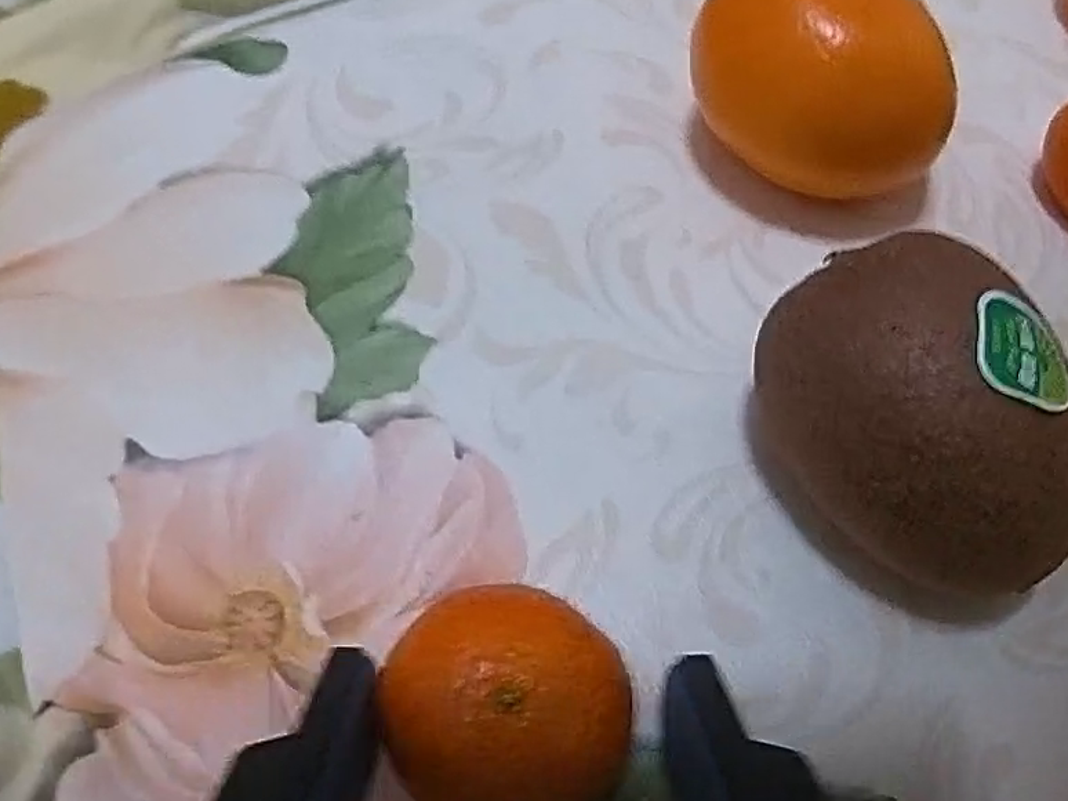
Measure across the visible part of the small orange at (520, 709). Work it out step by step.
Actual span ≈ 3.4 cm
Edge pixels: (378, 709), (632, 709)
Span in pixels = 632 − 378 = 254 px
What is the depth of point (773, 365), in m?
0.13
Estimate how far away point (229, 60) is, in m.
0.21
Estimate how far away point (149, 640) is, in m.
0.14
